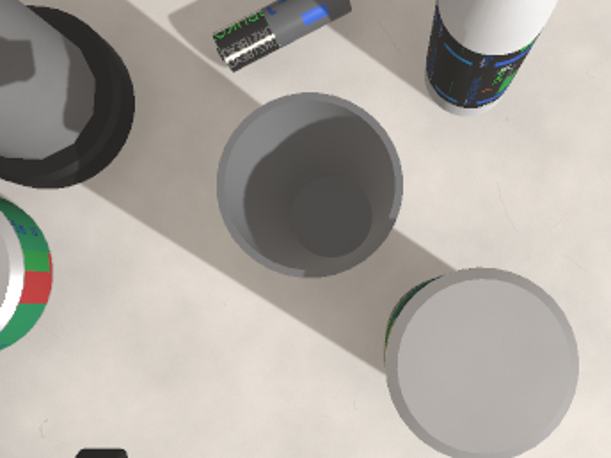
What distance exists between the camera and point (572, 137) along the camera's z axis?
32.5 centimetres

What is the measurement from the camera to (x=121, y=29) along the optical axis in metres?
0.361

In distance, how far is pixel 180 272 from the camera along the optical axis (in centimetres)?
34.3

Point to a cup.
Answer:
(309, 185)

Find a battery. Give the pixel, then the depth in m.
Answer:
[283,22], 0.329 m

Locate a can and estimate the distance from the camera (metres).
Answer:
(480, 364), 0.202 metres

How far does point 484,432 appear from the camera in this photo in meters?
0.199

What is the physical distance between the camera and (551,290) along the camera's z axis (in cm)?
31.8
